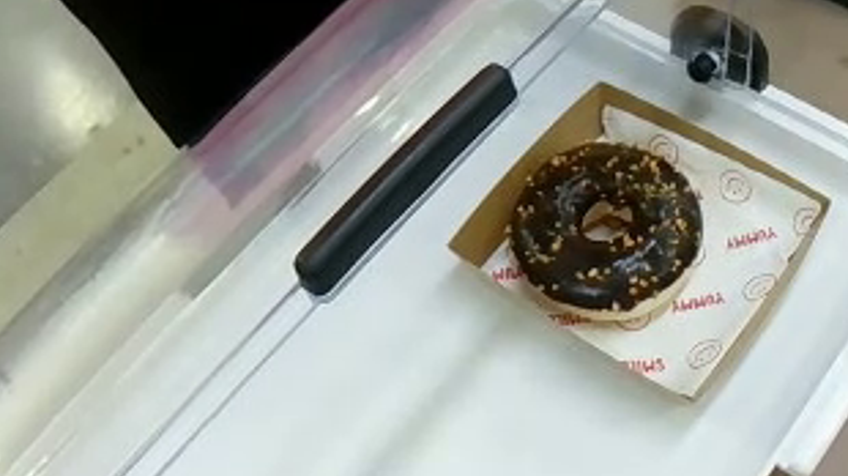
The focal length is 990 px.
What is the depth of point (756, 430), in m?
0.441
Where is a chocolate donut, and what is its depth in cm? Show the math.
Position in the image: (611, 190)
Opposite edges: (522, 189), (689, 272)
Size in the image = √((689 - 522)² + (272 - 189)²) = 186 px
Actual size ≈ 9.2 cm
Depth = focal length · actual size / size in the image = 990 · 9.2 / 186 = 49.0 cm
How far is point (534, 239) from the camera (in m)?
0.475
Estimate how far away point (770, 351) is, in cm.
46.2
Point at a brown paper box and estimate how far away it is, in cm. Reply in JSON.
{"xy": [477, 236], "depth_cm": 48.3}
